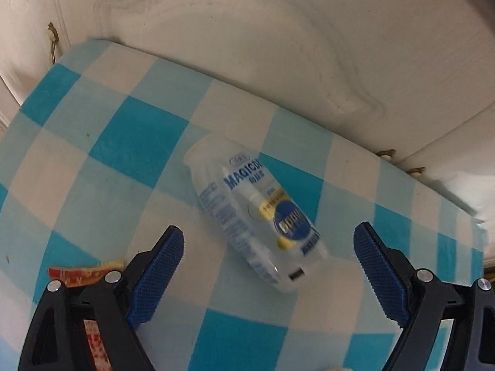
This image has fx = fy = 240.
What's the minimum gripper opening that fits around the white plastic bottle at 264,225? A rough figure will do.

approx. 38 mm

